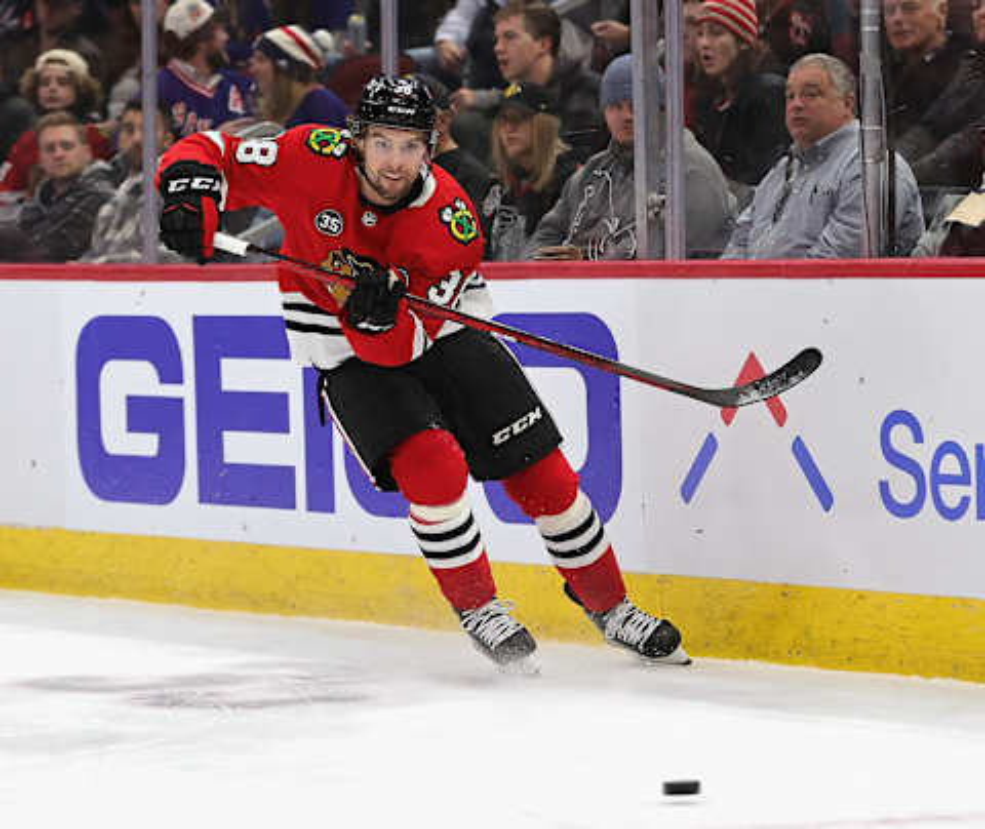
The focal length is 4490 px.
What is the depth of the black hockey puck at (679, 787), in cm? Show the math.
Edge pixels: (662, 788), (701, 787)
Real span ~ 6.0 cm
Apparent span = sqrt((701 - 662)**2 + (788 - 787)**2) = 39 px
Depth = focal length * real span / apparent span = 4490 * 6.0 / 39 = 690.8 cm
